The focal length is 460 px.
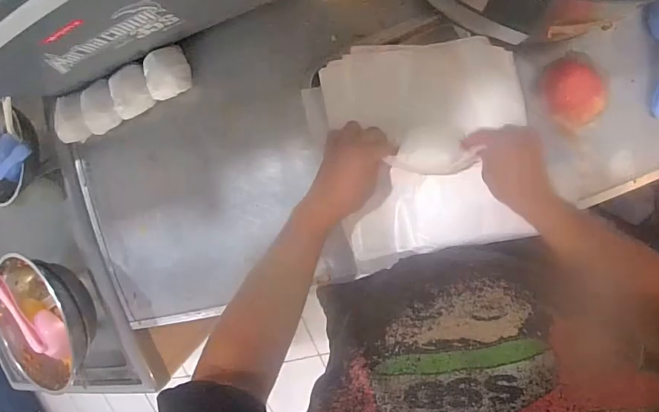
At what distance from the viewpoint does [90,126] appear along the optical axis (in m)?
0.695

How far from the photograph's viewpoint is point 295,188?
66.9cm

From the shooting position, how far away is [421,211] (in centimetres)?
62.6

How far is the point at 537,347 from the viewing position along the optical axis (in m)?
0.298

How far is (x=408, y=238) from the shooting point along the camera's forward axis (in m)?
0.633

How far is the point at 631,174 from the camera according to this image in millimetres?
569

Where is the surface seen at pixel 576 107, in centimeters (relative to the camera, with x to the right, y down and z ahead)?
(33.1, -12.7, 53.6)

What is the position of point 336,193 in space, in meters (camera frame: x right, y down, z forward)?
(0.008, -0.015, 0.538)

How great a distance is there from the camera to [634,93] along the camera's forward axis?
1.803ft

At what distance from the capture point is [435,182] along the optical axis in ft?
2.018

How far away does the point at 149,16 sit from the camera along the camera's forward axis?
0.480 m

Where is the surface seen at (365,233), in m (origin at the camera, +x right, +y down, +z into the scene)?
(0.049, 0.039, 0.642)
